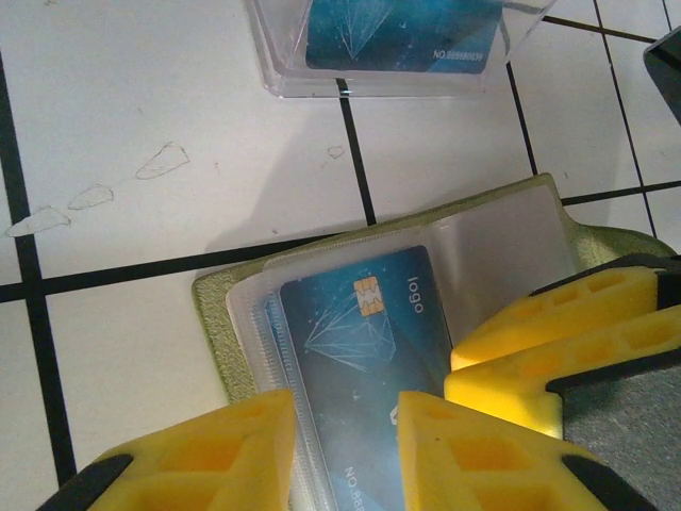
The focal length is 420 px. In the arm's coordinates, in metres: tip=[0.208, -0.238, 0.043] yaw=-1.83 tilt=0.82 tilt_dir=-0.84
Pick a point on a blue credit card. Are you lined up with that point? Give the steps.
Blue credit card: pixel (367, 329)
Going straight down, the gripper lands at: (297, 398)
Offset right in the picture ≈ 0.022 m
Offset up in the picture ≈ 0.018 m
Picture right, in the arm's axes = (cos(yaw), sin(yaw)) = (cos(-1.83), sin(-1.83)) = (-0.256, -0.967)
Picture up, in the arm's axes = (-sin(yaw), cos(yaw)) = (0.967, -0.256)
Move = offset right * picture right + offset up * picture up = 0.022 * (-0.256, -0.967) + 0.018 * (0.967, -0.256) = (0.012, -0.026) m
Goal = tip + move = (0.208, -0.238) + (0.012, -0.026) = (0.220, -0.264) m
Distance to move = sqrt(0.012^2 + (-0.026)^2) = 0.029 m
Lined up (within 0.02 m)? 0.029 >= 0.02, so no
